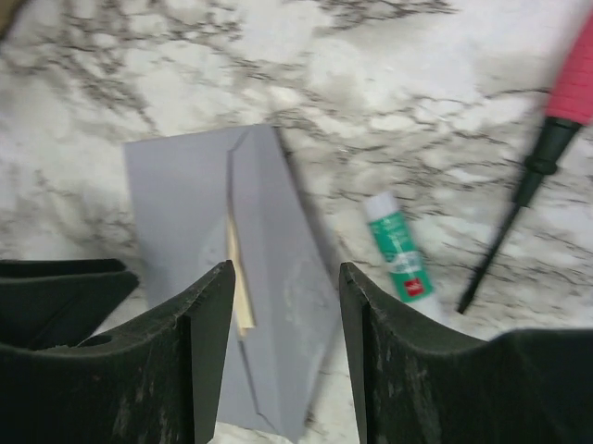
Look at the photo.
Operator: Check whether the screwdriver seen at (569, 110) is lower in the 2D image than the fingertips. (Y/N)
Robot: N
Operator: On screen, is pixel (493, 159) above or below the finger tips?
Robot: above
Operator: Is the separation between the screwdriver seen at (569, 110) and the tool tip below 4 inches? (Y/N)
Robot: N
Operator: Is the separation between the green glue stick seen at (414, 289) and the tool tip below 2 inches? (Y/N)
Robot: N
